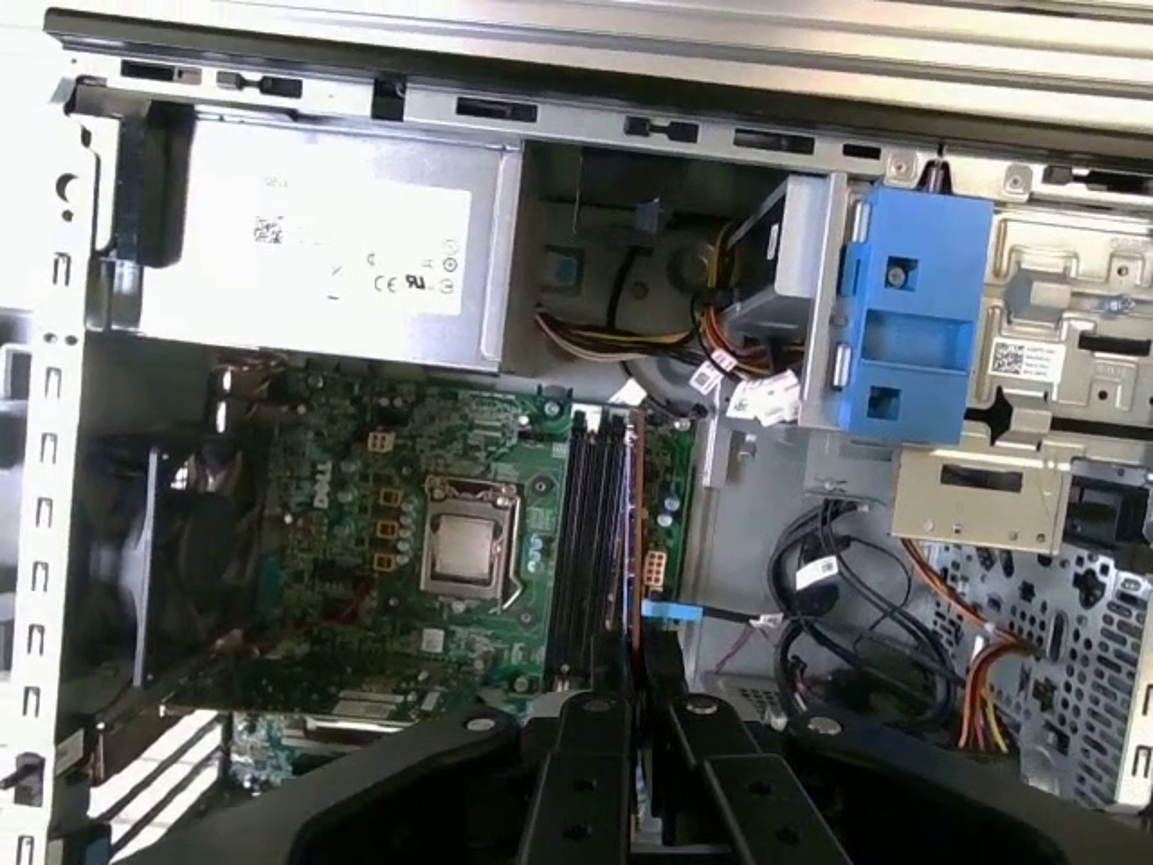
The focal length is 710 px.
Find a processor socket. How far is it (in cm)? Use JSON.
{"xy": [471, 523], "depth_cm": 39.1}
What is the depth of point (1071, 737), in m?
0.288
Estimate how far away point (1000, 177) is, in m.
0.234
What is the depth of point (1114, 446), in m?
0.245
